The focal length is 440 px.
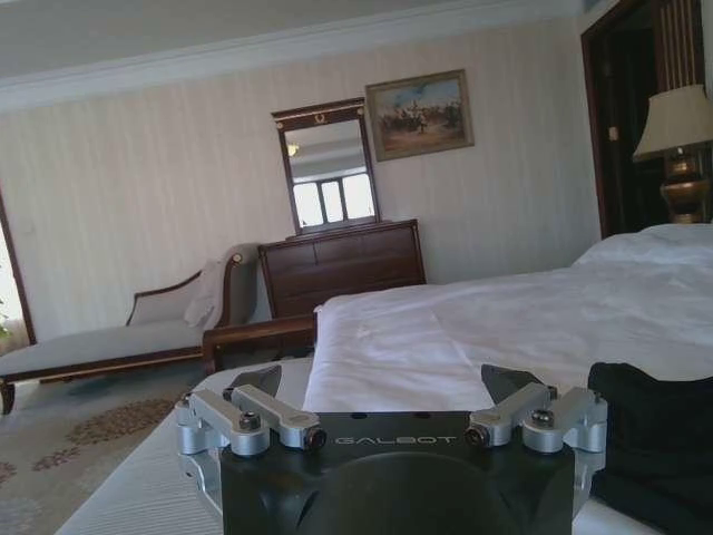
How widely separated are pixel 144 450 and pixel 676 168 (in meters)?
2.75

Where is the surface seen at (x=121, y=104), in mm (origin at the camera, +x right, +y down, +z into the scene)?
(-1886, -1370, 3500)

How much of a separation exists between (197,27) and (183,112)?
26.00 inches

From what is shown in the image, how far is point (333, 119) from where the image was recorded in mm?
3473

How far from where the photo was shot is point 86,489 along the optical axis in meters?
1.84

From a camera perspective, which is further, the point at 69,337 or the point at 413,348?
the point at 69,337

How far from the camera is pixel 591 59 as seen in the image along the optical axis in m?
3.34

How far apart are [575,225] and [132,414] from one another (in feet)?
11.62

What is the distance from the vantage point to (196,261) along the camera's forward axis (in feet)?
11.96

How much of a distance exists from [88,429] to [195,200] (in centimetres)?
186.6

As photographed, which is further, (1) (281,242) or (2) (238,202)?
(2) (238,202)

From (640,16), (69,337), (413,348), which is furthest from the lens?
(69,337)

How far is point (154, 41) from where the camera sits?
3217mm

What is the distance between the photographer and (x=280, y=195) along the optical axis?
359.2cm

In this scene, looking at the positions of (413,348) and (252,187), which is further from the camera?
(252,187)

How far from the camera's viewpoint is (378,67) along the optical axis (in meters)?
3.48

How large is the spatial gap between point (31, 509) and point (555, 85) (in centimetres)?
418.2

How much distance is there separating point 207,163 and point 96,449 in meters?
2.25

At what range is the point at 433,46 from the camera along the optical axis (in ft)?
11.37

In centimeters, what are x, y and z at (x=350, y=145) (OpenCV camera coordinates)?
(-5.3, -103.3, 350.9)

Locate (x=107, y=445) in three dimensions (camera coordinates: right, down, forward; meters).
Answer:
(-1.281, 0.877, 2.243)

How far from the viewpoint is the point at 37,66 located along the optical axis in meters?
3.31

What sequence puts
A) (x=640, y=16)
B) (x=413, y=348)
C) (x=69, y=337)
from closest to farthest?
1. (x=413, y=348)
2. (x=640, y=16)
3. (x=69, y=337)
